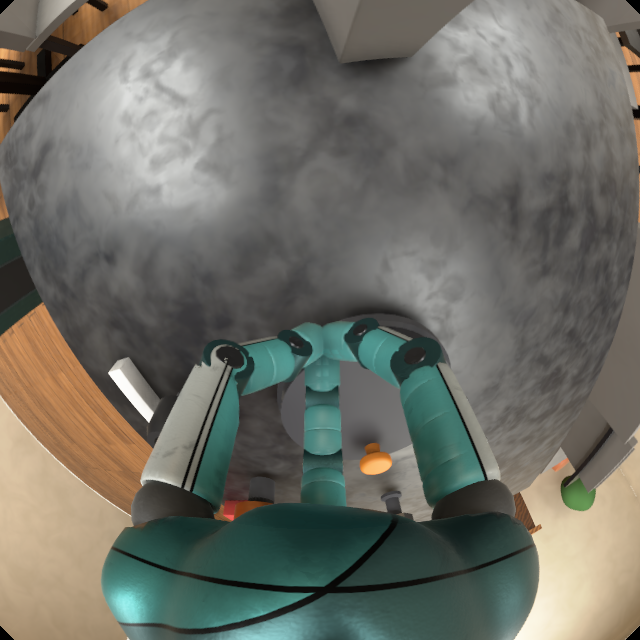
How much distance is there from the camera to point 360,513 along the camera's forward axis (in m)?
0.03

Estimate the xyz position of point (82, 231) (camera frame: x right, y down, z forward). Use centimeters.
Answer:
(-22.7, -8.5, 17.3)

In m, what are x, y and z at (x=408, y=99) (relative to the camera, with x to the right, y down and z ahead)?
(0.066, -0.165, 0.144)

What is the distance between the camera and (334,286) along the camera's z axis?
8.61 inches

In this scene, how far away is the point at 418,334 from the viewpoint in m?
0.22

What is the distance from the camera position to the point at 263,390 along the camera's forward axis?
27.2cm

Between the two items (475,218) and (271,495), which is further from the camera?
(271,495)

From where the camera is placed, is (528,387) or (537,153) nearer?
(537,153)

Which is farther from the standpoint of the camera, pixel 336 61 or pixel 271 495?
pixel 271 495

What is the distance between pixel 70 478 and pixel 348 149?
4.55m

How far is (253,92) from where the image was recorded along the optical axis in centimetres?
13.9

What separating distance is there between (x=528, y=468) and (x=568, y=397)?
1.032 feet

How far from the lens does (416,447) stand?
6.1cm

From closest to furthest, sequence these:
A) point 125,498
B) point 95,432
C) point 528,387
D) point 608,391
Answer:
point 528,387, point 608,391, point 95,432, point 125,498

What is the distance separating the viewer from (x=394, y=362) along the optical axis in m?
0.09

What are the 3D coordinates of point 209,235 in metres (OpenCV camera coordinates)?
(-0.087, -0.067, 0.191)

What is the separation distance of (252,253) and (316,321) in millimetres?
80

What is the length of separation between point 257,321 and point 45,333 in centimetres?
185.4

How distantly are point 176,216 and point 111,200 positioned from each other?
71 mm

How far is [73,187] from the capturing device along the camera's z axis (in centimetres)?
15.1

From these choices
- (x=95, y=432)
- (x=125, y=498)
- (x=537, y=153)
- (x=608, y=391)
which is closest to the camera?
(x=537, y=153)

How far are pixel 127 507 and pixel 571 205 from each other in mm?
4761

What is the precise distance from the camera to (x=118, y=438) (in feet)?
4.97
